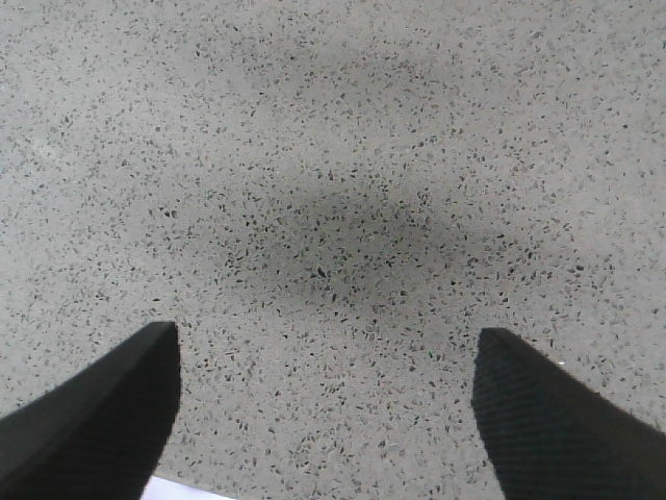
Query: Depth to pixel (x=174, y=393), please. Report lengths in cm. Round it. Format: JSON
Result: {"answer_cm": 12}
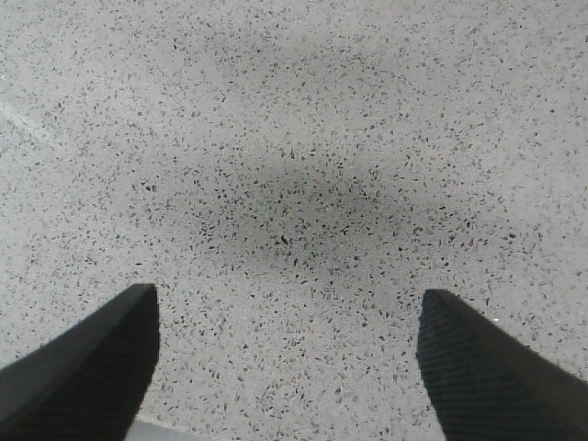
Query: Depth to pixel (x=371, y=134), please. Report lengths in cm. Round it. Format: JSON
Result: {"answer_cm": 26}
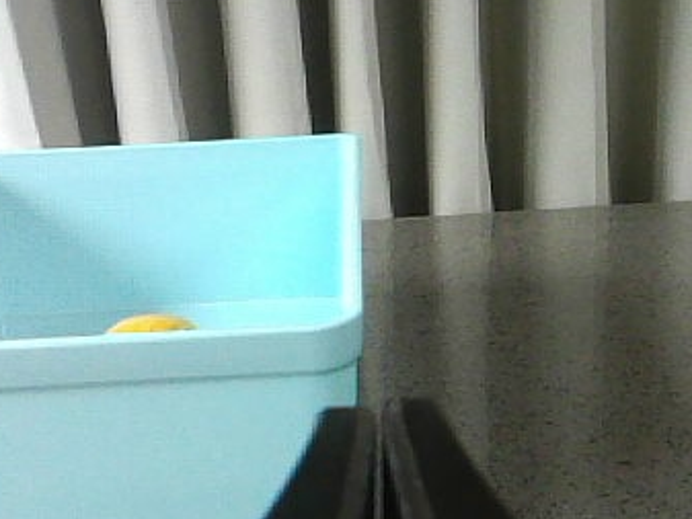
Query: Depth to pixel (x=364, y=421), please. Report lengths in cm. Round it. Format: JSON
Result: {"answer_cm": 11}
